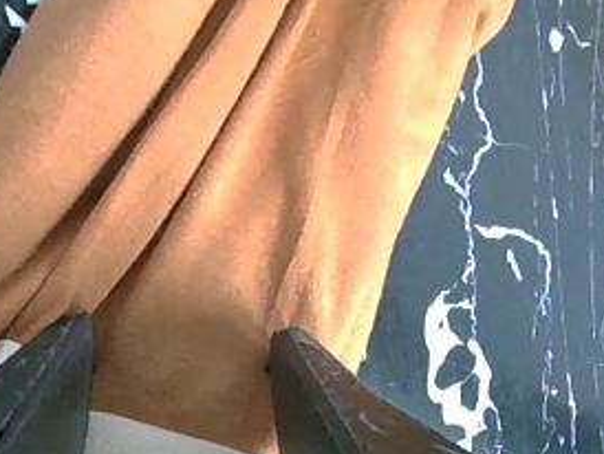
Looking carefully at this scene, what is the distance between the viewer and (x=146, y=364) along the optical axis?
14.3 cm

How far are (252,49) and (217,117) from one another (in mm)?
14

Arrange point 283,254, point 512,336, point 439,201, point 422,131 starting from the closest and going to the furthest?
point 283,254
point 422,131
point 439,201
point 512,336

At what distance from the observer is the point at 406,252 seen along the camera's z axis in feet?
0.709

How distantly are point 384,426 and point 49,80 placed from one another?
7.5 centimetres

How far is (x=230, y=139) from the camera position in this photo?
0.497ft

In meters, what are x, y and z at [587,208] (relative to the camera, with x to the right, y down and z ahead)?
(0.085, -0.006, 0.273)

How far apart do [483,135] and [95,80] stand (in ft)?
0.417

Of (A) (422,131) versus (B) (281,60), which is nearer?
(B) (281,60)

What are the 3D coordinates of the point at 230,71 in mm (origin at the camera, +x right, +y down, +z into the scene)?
(-13, -27, 150)

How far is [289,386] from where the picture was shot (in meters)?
0.135

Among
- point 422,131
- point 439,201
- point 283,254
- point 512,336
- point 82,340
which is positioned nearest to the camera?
point 82,340

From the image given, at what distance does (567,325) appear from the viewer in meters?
0.270

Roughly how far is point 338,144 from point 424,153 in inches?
0.99

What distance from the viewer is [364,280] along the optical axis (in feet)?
0.553

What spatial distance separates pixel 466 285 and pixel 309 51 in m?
0.095

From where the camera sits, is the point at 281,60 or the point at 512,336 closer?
the point at 281,60

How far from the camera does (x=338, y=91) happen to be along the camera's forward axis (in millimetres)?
163

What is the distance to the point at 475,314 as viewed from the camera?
9.33 inches

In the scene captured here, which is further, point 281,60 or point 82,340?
point 281,60

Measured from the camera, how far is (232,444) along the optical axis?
0.476 feet

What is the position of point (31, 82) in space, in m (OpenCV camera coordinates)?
(-0.043, -0.023, 0.133)
